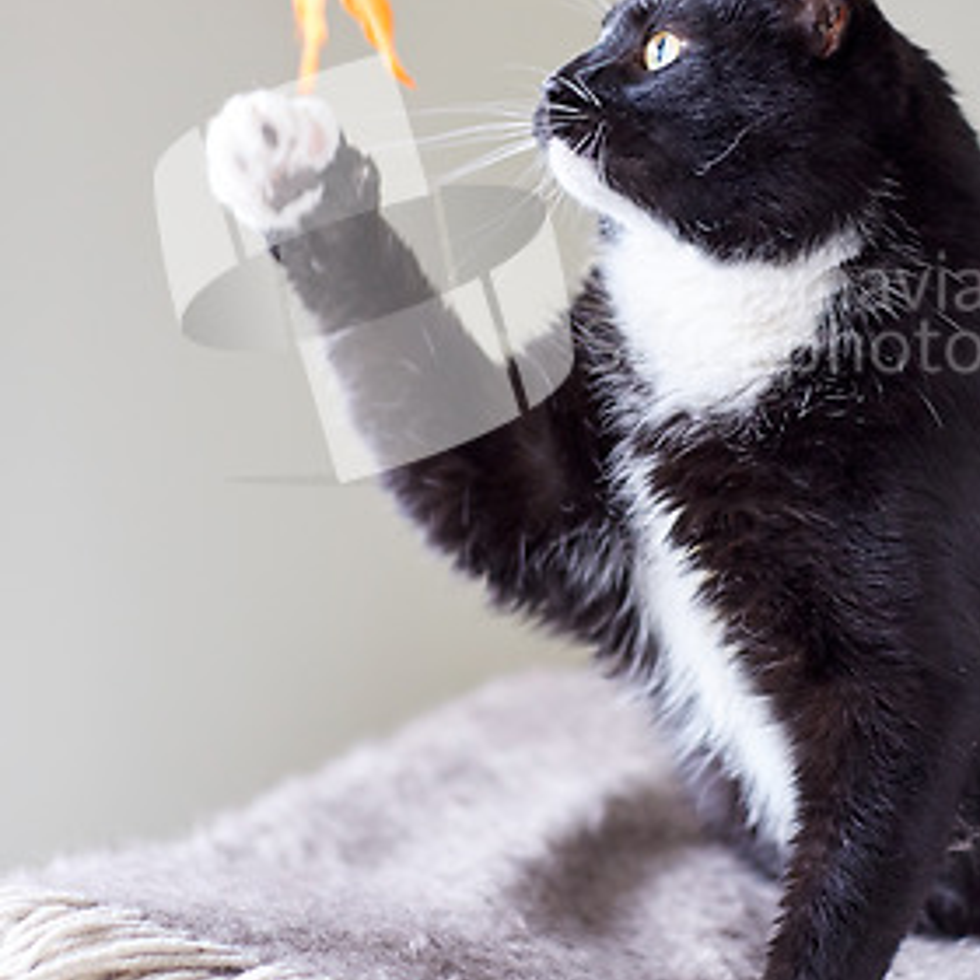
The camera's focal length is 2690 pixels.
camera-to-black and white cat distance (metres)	0.936
